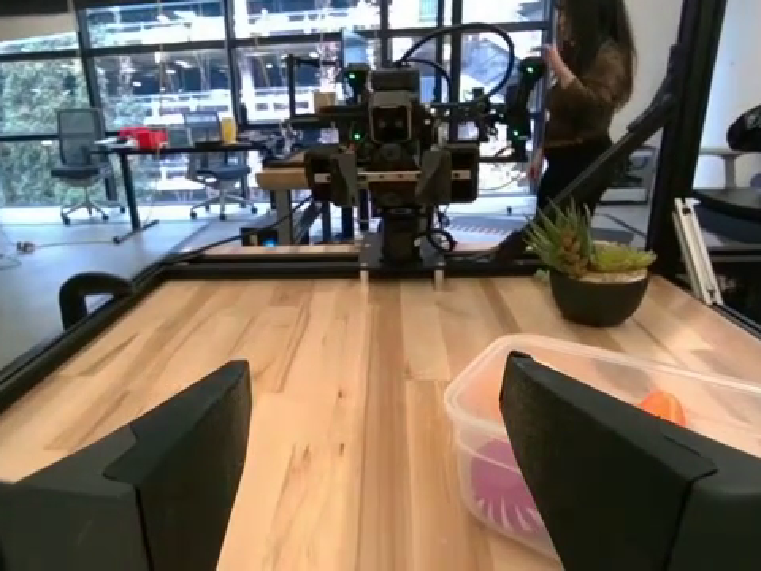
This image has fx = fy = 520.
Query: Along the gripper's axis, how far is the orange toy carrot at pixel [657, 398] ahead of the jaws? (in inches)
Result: About 7 inches.
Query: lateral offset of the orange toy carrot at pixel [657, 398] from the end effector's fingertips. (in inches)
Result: 7 inches right.
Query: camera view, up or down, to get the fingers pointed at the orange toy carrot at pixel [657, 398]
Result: Down.
